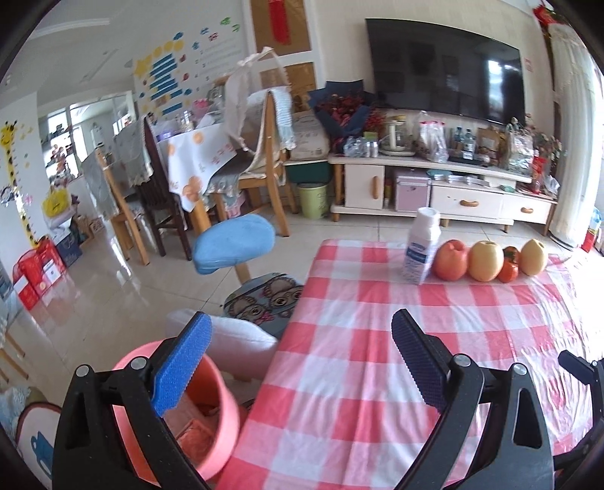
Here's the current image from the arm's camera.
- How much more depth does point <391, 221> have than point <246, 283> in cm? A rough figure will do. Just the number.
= 77
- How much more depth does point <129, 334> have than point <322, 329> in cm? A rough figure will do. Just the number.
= 57
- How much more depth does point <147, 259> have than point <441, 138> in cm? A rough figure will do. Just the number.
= 32
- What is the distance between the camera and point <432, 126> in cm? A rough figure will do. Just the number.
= 107
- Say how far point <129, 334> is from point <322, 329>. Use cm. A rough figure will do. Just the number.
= 115
